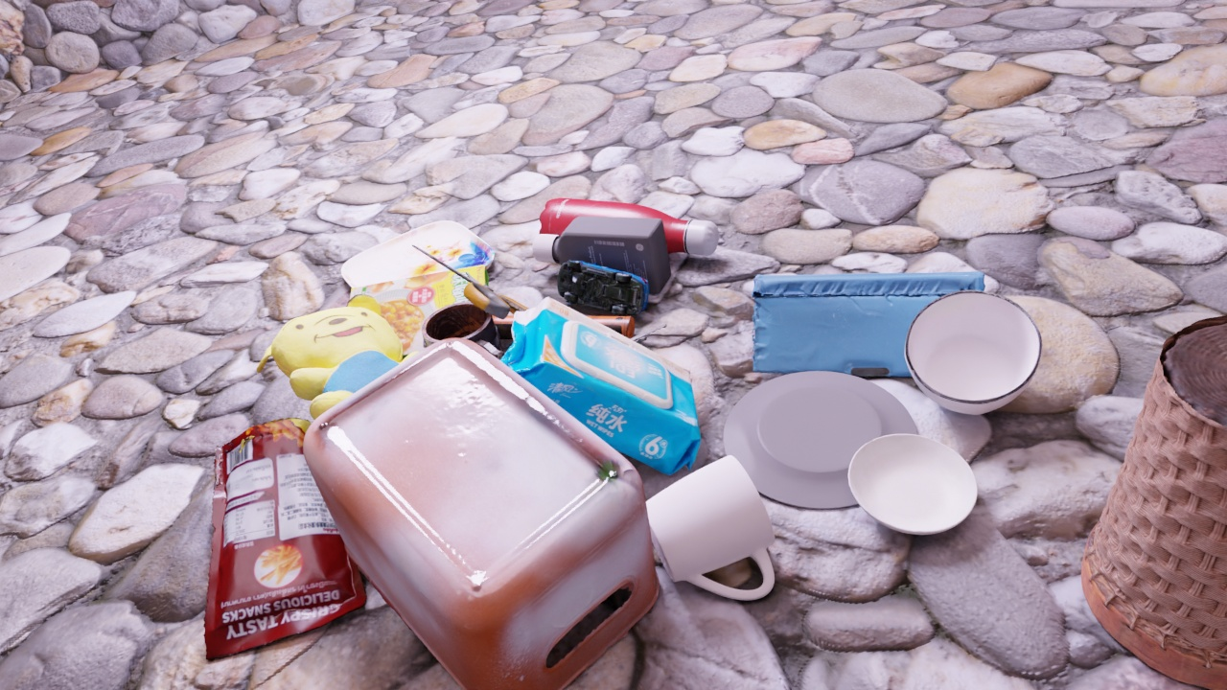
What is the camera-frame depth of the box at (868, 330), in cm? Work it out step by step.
Edges: (752, 296), (983, 290)
Real size across the line of sight ≈ 24.5 cm
Apparent size = sqrt((983 - 752)^2 + (296 - 290)^2) = 231 px
Focal length ≈ 880 px
Depth = focal length * real size / apparent size = 880 * 24.5 / 231 = 93.3 cm
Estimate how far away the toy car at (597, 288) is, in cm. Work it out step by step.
Edges: (557, 281), (647, 302)
Real size across the line of sight ≈ 11.2 cm
Apparent size = sqrt((647 - 557)^2 + (302 - 281)^2) = 92 px
Depth = focal length * real size / apparent size = 880 * 11.2 / 92 = 107.1 cm
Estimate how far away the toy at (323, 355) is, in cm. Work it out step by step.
Edges: (291, 387), (390, 323)
Real size across the line of sight ≈ 11.9 cm
Apparent size = sqrt((390 - 291)^2 + (387 - 323)^2) = 118 px
Depth = focal length * real size / apparent size = 880 * 11.9 / 118 = 88.7 cm
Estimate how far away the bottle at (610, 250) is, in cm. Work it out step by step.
Edges: (554, 238), (670, 276)
Real size across the line of sight ≈ 15.4 cm
Apparent size = sqrt((670 - 554)^2 + (276 - 238)^2) = 122 px
Depth = focal length * real size / apparent size = 880 * 15.4 / 122 = 111.1 cm
